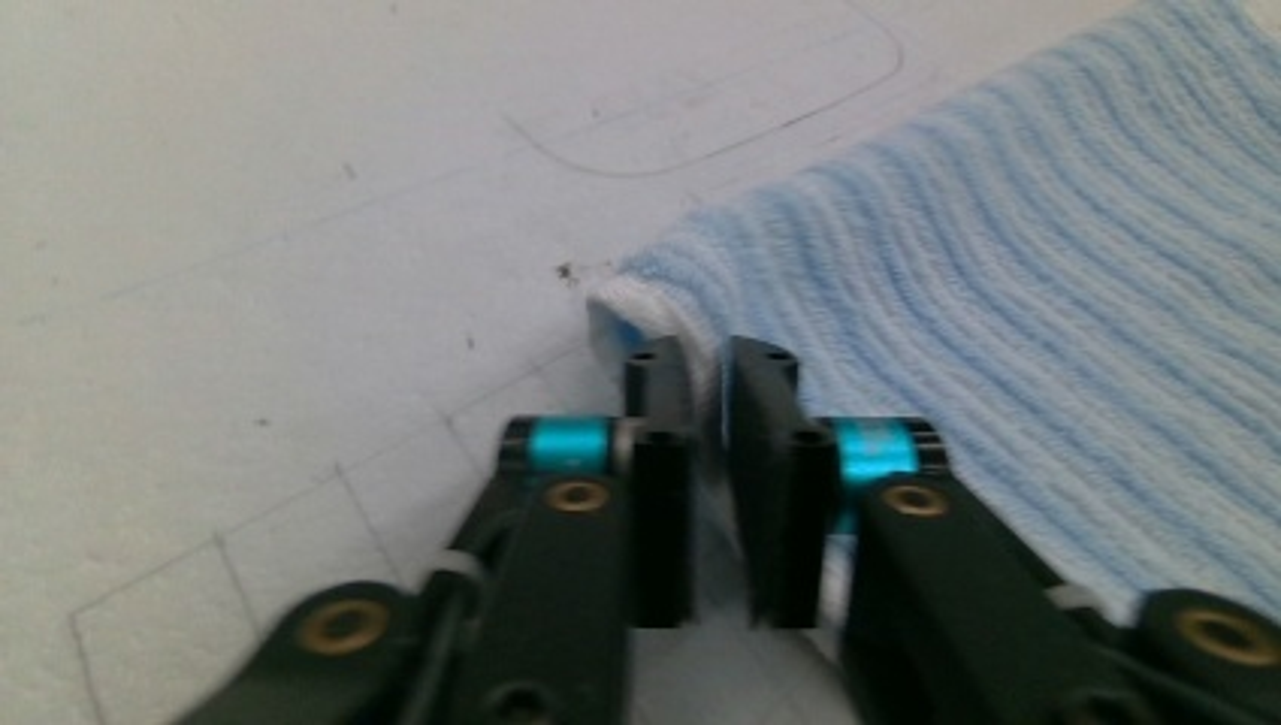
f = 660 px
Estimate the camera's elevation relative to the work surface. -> The camera is at 109 mm.
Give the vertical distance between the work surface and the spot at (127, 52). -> It's 0 mm up.
